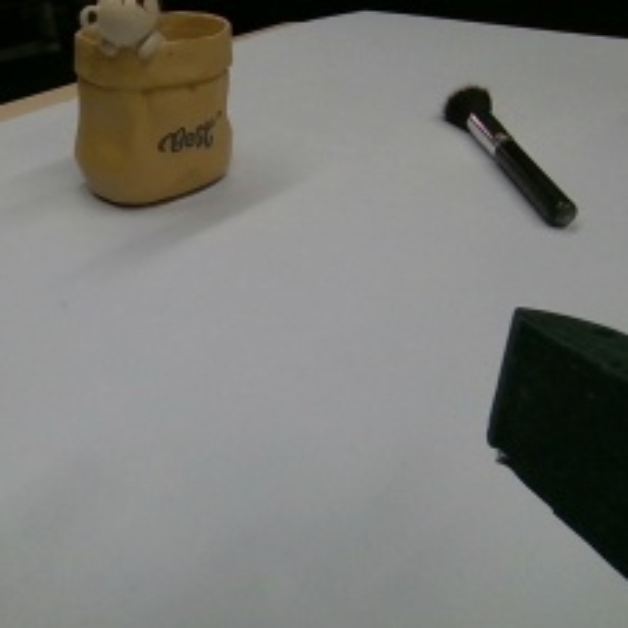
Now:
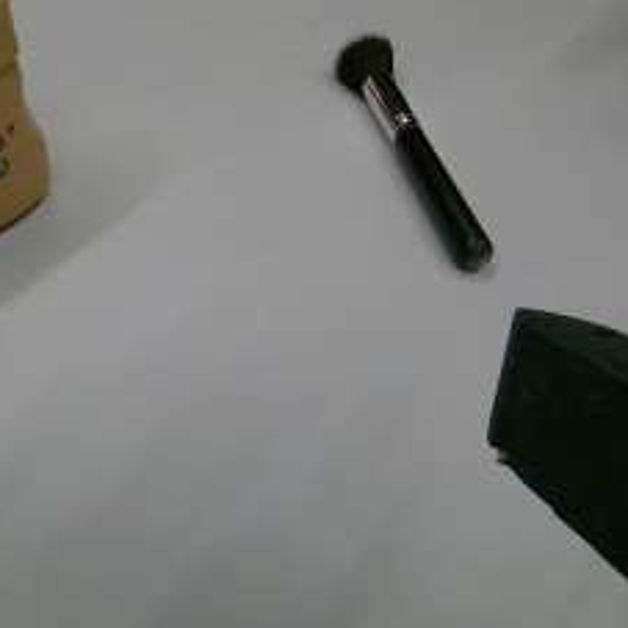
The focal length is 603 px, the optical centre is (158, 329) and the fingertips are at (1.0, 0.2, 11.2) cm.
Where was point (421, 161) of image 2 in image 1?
[517, 159]
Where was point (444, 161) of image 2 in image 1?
[534, 159]
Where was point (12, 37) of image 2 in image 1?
[230, 53]
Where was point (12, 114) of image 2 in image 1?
[221, 105]
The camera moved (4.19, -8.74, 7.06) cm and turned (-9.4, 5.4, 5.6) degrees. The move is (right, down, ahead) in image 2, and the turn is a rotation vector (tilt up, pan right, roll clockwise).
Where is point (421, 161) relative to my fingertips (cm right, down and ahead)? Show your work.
Same point in image 1: (517, 159)
Lens distortion: small
Without the rotation = (517, 159) rotated by (9.4, -5.4, -5.6) degrees = (441, 25)
Disparity in y = 25 - 161 = -136 px
Pixels from centre = 25 - 329 = -304 px
Depth = (focal length * move down - pixels from centre * move ahead) / disparity = (603 * (-8.74) - (-304) * 7.06) / (-136) = (-5270.22 - (-2146.24)) / (-136) = -3123.98 / (-136) = 23.0 cm
Right of the camera = (x - centre x) * depth / focal length = (421 - 158) * 23.0 / 603 = 10.0 cm
Down from the camera = (y - centre y) * depth / focal length = (161 - 329) * 23.0 / 603 = -6.4 cm
From the fingertips = (right, down, depth) - fingertips = (10.0, -6.4, 23.0) - (1.0, 0.2, 11.2) = (9.0, -6.6, 11.8) cm
Is that point where the fingertips would close? no
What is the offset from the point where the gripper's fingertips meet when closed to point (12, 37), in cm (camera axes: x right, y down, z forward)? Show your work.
Same point in image 1: (230, 53)
Lens distortion: small
Without the rotation = (230, 53) rotated by (9.4, -5.4, -5.6) degrees = (142, -79)
Disparity in x = 142 - 12 = 130 px
Pixels from centre = 142 - 158 = -16 px
Depth = (focal length * move right - pixels from centre * move ahead) / disparity = (603 * 4.19 - (-16) * 7.06) / 130 = (2526.57 - (-112.96)) / 130 = 2639.53 / 130 = 20.3 cm
Right of the camera = (x - centre x) * depth / focal length = (12 - 158) * 20.3 / 603 = -4.9 cm
Down from the camera = (y - centre y) * depth / focal length = (37 - 329) * 20.3 / 603 = -9.8 cm
From the fingertips = (right, down, depth) - fingertips = (-4.9, -9.8, 20.3) - (1.0, 0.2, 11.2) = (-5.9, -10.0, 9.1) cm
Is that point where the fingertips would close? no
